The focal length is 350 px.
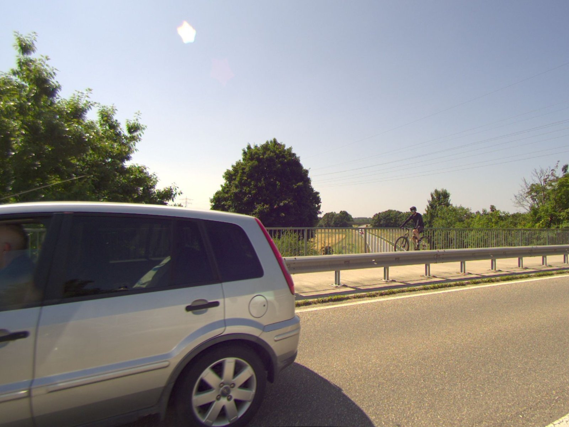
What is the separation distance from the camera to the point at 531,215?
2665 centimetres

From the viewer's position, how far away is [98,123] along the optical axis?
495 inches

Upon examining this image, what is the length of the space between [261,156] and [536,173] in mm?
26457

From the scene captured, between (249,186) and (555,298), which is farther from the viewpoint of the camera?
(249,186)

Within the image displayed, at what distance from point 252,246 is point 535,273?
9306 mm

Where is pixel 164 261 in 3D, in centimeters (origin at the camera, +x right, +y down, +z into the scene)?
(-121, 46, 365)

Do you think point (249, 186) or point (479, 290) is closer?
point (479, 290)

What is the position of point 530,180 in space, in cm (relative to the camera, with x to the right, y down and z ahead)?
(2321, -301, 3152)

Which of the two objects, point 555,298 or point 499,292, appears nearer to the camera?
point 555,298

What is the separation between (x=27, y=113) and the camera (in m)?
10.2

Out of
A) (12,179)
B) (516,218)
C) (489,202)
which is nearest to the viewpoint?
(12,179)

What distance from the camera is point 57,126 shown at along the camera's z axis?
9.98 m

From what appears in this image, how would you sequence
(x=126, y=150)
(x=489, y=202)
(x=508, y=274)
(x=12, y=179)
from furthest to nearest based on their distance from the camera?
(x=489, y=202), (x=126, y=150), (x=12, y=179), (x=508, y=274)

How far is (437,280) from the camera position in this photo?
294 inches

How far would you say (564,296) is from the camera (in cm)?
624

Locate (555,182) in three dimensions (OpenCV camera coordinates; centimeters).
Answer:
(1968, -221, 2406)

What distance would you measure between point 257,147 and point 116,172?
30.3 meters

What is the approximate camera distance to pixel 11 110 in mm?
11943

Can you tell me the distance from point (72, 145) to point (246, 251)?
9627 mm

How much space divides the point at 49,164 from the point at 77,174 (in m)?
1.45

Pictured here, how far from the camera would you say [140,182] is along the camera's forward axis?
14.4m

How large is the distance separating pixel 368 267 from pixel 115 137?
12.0 meters

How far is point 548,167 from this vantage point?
26.7 m
